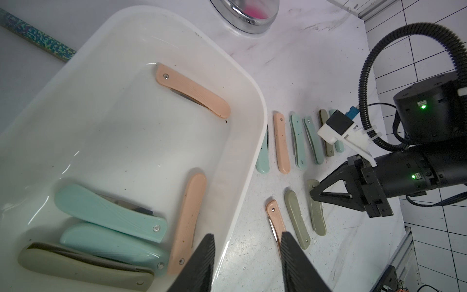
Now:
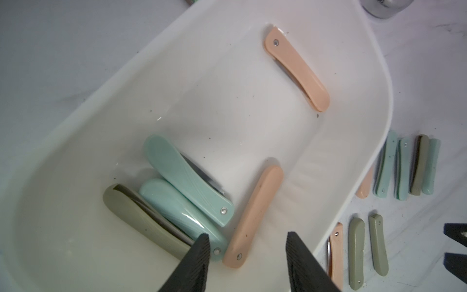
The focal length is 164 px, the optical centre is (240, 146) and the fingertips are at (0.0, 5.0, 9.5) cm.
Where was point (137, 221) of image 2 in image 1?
[63, 269]
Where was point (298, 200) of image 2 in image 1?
[222, 194]
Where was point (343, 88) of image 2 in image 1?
[230, 97]
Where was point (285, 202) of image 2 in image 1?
[214, 201]
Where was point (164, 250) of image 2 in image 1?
[101, 285]
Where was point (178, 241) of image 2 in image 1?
[116, 271]
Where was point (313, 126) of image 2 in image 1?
[224, 131]
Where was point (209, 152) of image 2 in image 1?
[129, 183]
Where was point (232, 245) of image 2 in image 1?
[172, 254]
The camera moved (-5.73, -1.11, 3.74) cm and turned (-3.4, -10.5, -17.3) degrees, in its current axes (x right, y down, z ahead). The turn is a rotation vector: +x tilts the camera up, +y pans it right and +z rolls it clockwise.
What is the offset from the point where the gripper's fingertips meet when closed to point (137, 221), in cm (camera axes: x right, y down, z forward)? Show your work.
In image 1: (63, 269)
Lens distortion: small
Corrected for the turn = (63, 269) rotated by (3.4, 10.5, 17.3) degrees = (101, 194)
Parallax in x = 101 - 137 = -36 px
Pixels from centre = 101 - 240 = -139 px
Depth = (focal length * move right - pixels from centre * move ahead) / parallax = (164 * (-5.73) - (-139) * 3.74) / (-36) = (-939.72 - (-519.86)) / (-36) = -419.86 / (-36) = 11.7 cm
Right of the camera ≈ -7.4 cm
Down from the camera ≈ 5.0 cm
Offset = (right, down, depth) - fingertips = (-7.4, 5.0, 11.7) - (0.0, 5.0, 9.5) = (-7.4, 0.0, 2.2) cm
If I closed now, would that point be between the fingertips? no
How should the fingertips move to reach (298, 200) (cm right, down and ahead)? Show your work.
In image 1: (222, 194)
Lens distortion: small
Corrected for the turn = (222, 194) rotated by (3.4, 10.5, 17.3) degrees = (240, 180)
Parallax in x = 240 - 298 = -58 px
Pixels from centre = 240 - 240 = 0 px
Depth = (focal length * move right - pixels from centre * move ahead) / parallax = (164 * (-5.73) - 0 * 3.74) / (-58) = (-939.72 - 0) / (-58) = -939.72 / (-58) = 16.2 cm
Right of the camera ≈ 5.7 cm
Down from the camera ≈ 5.0 cm
Offset = (right, down, depth) - fingertips = (5.7, 5.0, 16.2) - (0.0, 5.0, 9.5) = (5.7, 0.0, 6.7) cm
If I closed now, would that point be between the fingertips? no
